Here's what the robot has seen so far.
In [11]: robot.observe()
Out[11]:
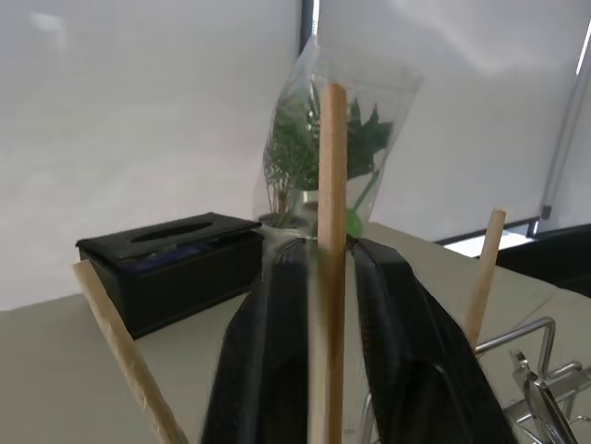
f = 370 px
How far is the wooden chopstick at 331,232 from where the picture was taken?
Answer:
roughly 4.1 inches
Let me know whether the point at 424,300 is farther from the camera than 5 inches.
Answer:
nope
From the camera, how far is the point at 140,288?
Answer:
roughly 15.9 inches
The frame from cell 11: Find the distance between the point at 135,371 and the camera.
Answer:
roughly 4.1 inches
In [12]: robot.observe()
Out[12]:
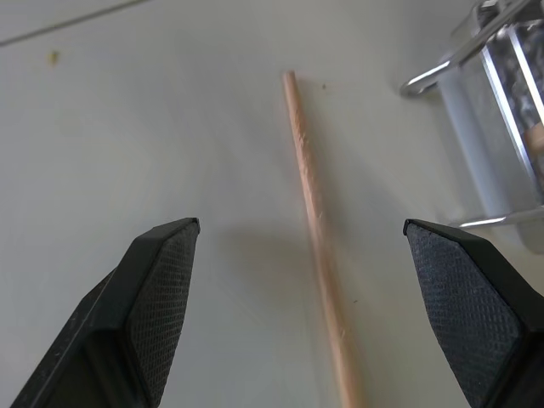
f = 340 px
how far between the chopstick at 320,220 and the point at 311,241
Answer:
roughly 0.3 inches
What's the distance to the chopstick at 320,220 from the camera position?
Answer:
roughly 4.8 inches
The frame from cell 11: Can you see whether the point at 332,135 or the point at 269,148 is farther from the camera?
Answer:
the point at 269,148
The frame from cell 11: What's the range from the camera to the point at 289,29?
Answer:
roughly 29.8 inches
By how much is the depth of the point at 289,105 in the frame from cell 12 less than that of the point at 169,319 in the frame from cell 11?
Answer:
12.2 inches
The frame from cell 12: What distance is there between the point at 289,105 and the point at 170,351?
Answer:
roughly 3.8 inches
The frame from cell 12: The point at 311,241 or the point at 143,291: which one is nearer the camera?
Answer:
the point at 143,291
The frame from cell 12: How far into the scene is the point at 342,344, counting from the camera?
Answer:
roughly 4.4 inches
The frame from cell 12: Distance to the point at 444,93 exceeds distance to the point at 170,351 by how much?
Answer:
roughly 2.3 inches
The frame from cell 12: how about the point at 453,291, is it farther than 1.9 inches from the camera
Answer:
yep
